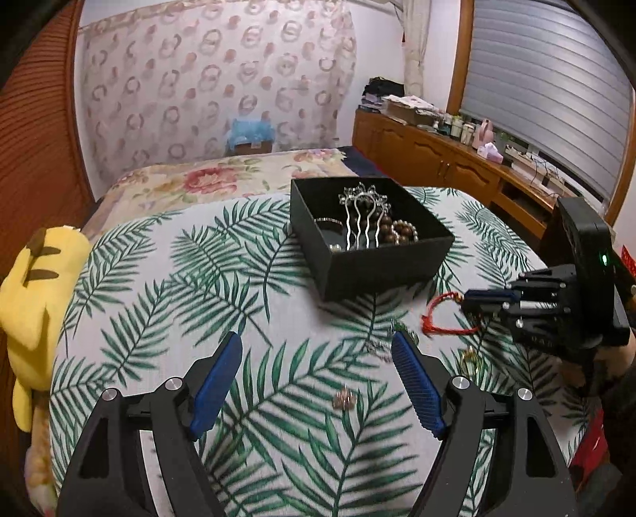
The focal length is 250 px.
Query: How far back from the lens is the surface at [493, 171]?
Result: 99.0 centimeters
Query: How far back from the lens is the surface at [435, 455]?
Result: 11.7 centimeters
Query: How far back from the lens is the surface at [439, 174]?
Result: 135.1 centimeters
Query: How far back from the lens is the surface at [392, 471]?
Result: 11.1 centimeters
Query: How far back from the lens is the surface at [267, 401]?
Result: 14.3 centimeters
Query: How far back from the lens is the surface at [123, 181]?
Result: 91.0 centimeters
